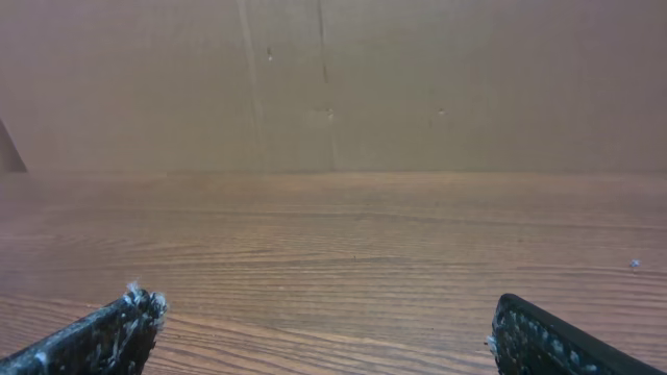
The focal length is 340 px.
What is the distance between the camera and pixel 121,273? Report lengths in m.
Approximately 0.43 metres.

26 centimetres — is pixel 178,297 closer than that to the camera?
no

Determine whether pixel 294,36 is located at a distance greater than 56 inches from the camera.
no

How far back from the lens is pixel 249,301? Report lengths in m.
The camera is 0.36 metres from pixel 249,301.

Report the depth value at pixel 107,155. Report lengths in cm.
Around 78 centimetres.

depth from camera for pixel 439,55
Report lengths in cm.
It's roughly 53 centimetres from the lens.

